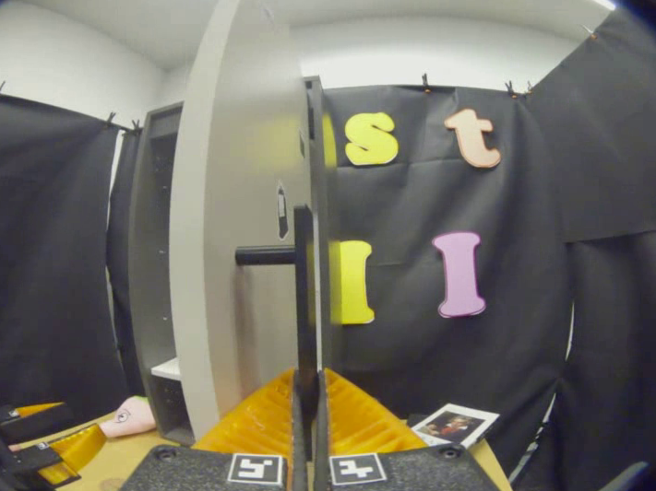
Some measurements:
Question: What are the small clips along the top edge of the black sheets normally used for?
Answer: They are normally used to hold cloth or sheets in place.

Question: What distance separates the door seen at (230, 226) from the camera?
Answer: 11.4 centimeters.

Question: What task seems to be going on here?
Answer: Opening or closing a cabinet door

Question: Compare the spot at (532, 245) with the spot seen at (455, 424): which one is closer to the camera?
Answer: The spot seen at (455, 424).

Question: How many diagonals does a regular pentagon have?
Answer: Five

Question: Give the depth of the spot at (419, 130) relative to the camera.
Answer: 85.4 centimeters.

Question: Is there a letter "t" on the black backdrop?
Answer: Yes, there is a letter "t" on the backdrop.

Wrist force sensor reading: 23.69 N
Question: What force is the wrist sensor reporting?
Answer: 23.69 N

